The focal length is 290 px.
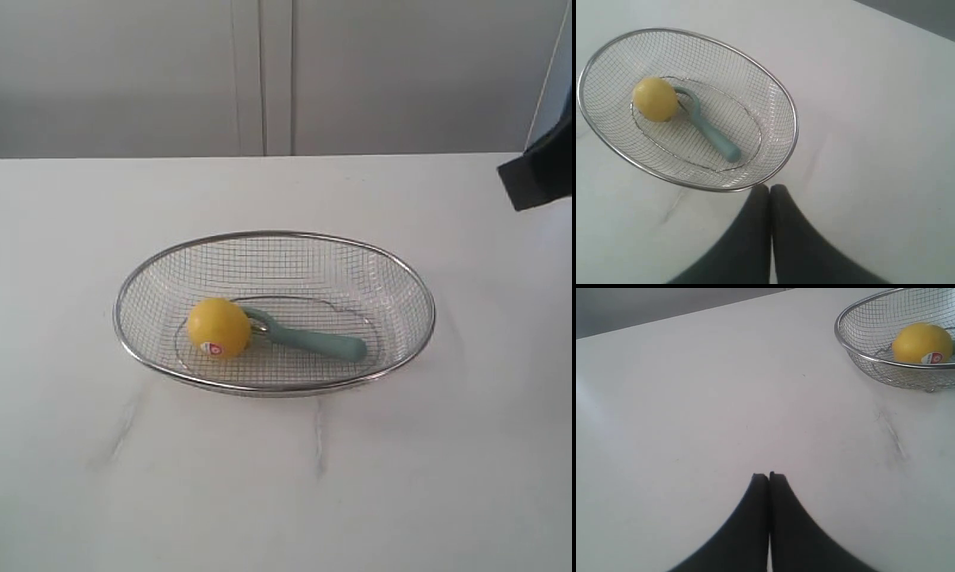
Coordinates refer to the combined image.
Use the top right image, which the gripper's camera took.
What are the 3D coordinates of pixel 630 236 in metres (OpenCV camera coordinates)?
(-0.173, 0.138, 0.380)

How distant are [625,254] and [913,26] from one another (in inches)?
25.55

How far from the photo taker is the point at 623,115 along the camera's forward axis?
1.443 feet

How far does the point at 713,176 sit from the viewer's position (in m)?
0.41

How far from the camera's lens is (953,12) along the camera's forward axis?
0.57m

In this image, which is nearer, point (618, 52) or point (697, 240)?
point (697, 240)

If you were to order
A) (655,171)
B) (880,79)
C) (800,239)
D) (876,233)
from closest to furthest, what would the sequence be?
(800,239) < (655,171) < (876,233) < (880,79)

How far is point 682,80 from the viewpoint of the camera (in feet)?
1.58

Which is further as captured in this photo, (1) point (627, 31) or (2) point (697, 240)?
(1) point (627, 31)

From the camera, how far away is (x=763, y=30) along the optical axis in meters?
0.56

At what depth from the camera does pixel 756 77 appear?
0.45 m

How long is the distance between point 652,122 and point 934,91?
489 mm

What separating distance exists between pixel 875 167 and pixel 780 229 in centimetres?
40.8

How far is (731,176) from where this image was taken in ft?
1.38

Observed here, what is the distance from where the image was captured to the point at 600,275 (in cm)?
35.6

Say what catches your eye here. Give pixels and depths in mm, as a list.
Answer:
- basket (777,100): 433 mm

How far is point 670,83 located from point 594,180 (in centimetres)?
18.0

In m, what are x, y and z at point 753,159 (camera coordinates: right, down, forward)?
(-0.017, 0.045, 0.435)
